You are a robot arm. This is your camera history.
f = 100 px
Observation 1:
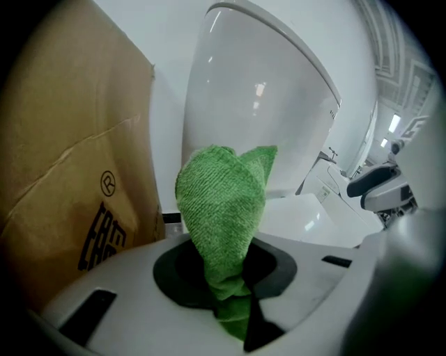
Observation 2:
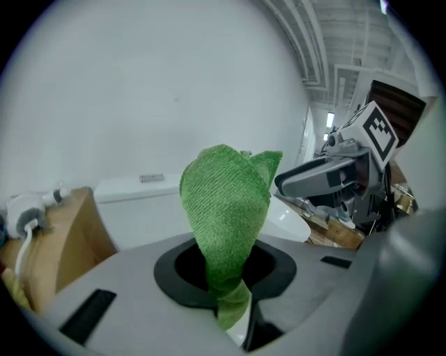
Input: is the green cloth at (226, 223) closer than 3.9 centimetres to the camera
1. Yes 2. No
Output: 2.
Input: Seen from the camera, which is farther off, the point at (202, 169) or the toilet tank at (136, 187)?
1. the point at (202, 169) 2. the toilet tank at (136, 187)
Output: 2.
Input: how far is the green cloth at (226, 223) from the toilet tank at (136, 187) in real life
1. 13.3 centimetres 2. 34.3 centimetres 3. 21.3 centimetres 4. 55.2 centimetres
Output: 2.
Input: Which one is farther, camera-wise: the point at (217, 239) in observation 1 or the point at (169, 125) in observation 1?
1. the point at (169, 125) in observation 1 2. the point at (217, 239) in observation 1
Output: 1.
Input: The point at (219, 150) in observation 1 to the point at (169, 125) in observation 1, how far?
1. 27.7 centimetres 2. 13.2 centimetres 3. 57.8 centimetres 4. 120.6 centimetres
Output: 1.
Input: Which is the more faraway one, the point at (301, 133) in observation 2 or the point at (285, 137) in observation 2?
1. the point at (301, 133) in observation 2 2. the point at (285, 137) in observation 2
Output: 1.
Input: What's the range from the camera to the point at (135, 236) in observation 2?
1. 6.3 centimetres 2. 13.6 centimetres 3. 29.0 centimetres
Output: 3.
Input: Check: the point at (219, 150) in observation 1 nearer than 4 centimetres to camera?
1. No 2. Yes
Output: 1.
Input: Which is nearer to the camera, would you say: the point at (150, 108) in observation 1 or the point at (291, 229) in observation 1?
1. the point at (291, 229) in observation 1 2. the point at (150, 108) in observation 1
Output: 1.
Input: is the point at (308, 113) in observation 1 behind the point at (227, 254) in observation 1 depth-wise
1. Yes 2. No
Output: 1.
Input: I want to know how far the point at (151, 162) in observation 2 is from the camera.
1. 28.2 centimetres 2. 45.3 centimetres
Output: 2.
